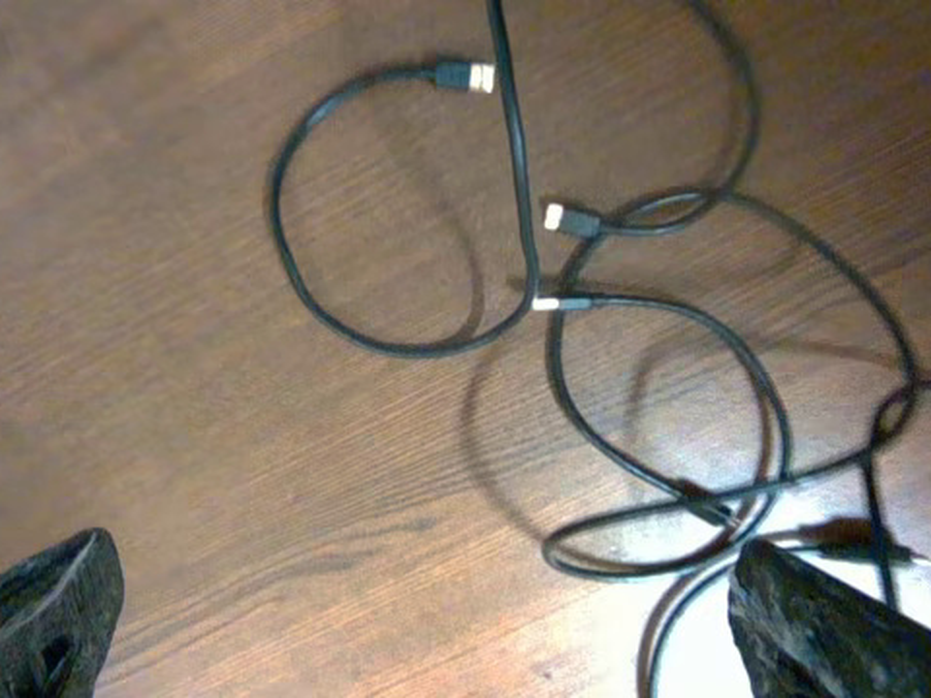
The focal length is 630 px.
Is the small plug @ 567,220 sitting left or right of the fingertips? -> right
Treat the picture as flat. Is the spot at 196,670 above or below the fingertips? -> below
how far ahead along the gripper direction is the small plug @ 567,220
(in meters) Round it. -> about 0.27 meters
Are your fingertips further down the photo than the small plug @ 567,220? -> yes
